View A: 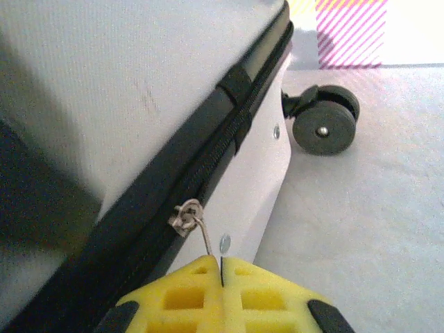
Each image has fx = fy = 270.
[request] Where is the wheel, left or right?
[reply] right
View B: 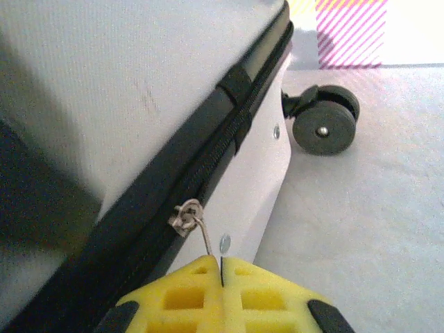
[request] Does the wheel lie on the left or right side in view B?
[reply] right
